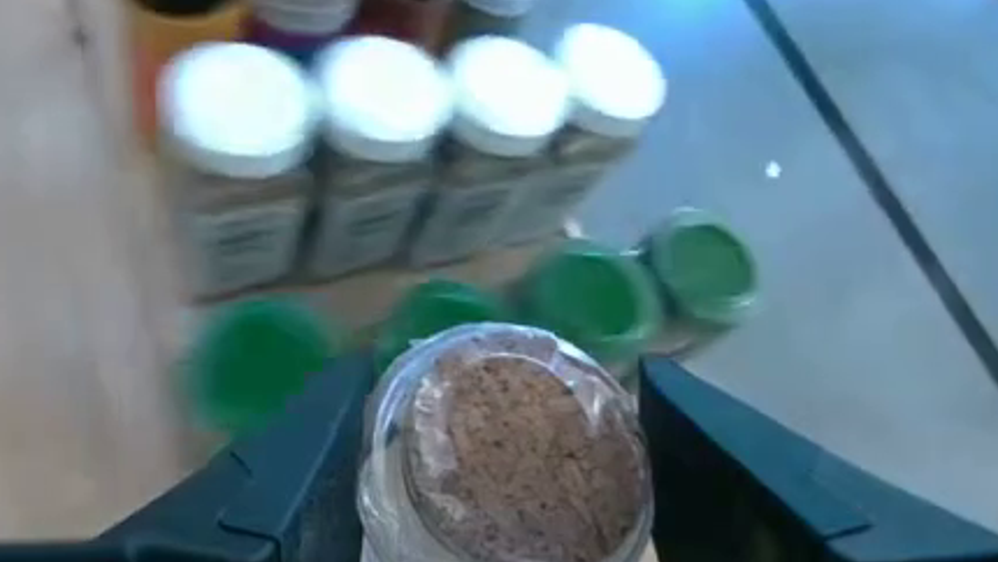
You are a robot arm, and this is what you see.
> To get the green-lidded jar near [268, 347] out of the picture by the longest sideways route, do I slide it left or right?
right
> Which side edge of the image, left or right, would the pale lid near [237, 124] reach first if pushed sideways along the shortest route out?
left
> Treated as a south-up map, would the pale lid lie to the south of the green-lidded jar?
yes
